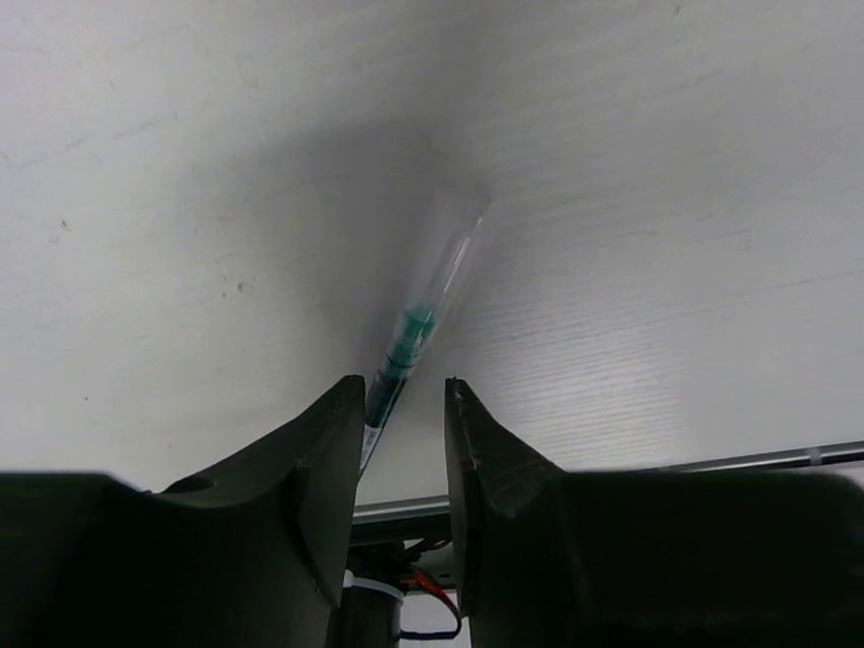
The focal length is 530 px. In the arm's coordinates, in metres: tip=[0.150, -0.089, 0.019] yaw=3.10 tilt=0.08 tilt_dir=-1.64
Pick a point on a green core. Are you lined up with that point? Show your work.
Green core: at (409, 338)
Spot straight below the gripper: (403, 359)
Gap right in the image: about 0.003 m
Gap up in the image: about 0.010 m
Image right, in the arm's axes = (cos(yaw), sin(yaw)) = (cos(3.10), sin(3.10)) = (-0.999, 0.042)
Image up, in the arm's axes = (-sin(yaw), cos(yaw)) = (-0.042, -0.999)
Move = gap right * image right + gap up * image up = 0.003 * (-0.999, 0.042) + 0.010 * (-0.042, -0.999) = (-0.003, -0.010) m
New position = tip + move = (0.150, -0.089) + (-0.003, -0.010) = (0.147, -0.099) m
Distance to move = sqrt((-0.003)^2 + (-0.010)^2) = 0.010 m
Lined up (within 0.02 m)? 0.010 < 0.02, so yes
